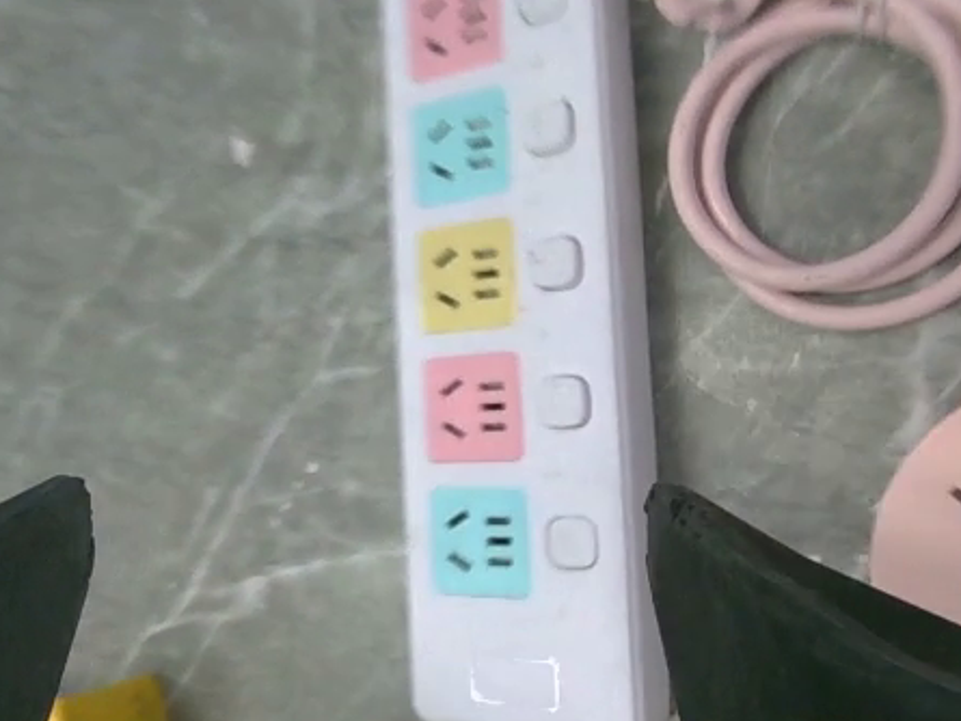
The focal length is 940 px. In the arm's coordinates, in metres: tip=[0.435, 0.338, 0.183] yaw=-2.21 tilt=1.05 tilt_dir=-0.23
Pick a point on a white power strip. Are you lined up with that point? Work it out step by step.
White power strip: at (506, 301)
Spot straight below the gripper: (695, 465)
Offset right in the image ≈ -0.048 m
Offset up in the image ≈ 0.051 m
Image right, in the arm's axes = (cos(yaw), sin(yaw)) = (cos(-2.21), sin(-2.21)) = (-0.597, -0.803)
Image up, in the arm's axes = (-sin(yaw), cos(yaw)) = (0.803, -0.597)
Move = offset right × image right + offset up × image up = -0.048 × (-0.597, -0.803) + 0.051 × (0.803, -0.597) = (0.070, 0.008) m
Goal = tip + move = (0.435, 0.338) + (0.070, 0.008) = (0.505, 0.346) m
Distance to move = √(0.070² + 0.008²) = 0.070 m
Lined up (within 0.02 m)? 0.070 ≥ 0.02, so no
